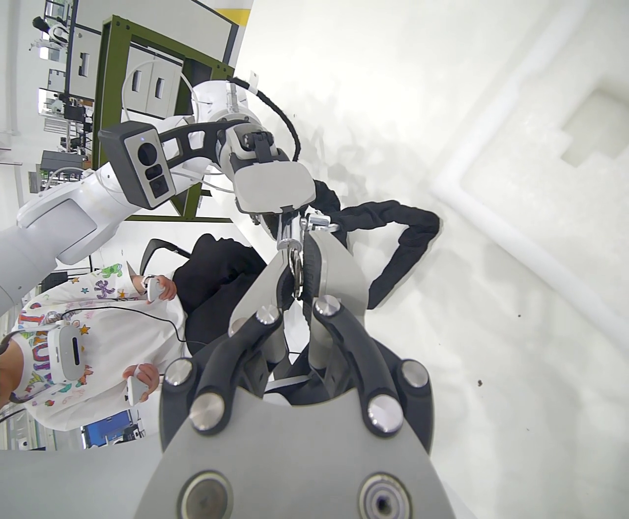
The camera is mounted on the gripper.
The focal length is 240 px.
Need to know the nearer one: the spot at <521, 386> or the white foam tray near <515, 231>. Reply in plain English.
The nearer one is the white foam tray near <515, 231>.
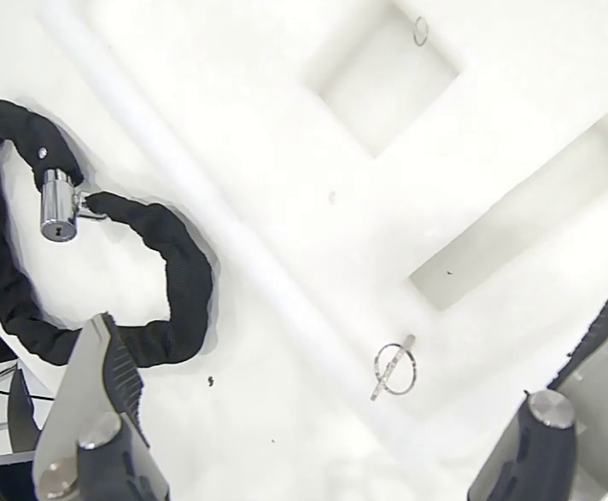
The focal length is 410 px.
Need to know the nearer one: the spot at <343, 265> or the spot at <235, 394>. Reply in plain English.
The nearer one is the spot at <343, 265>.
